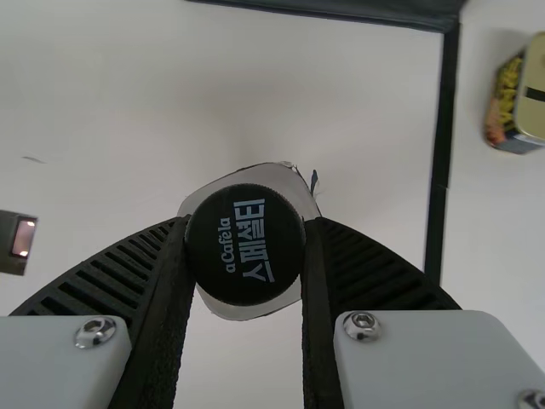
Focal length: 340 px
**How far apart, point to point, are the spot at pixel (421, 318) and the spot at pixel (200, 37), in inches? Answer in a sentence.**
They're about 14.3 inches apart.

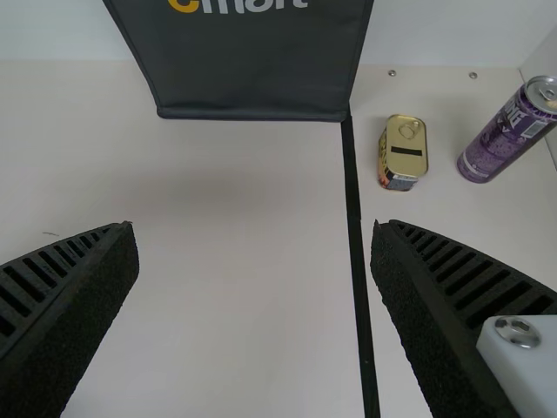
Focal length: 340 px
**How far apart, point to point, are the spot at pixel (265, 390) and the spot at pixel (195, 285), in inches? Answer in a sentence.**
They're about 5.8 inches apart.

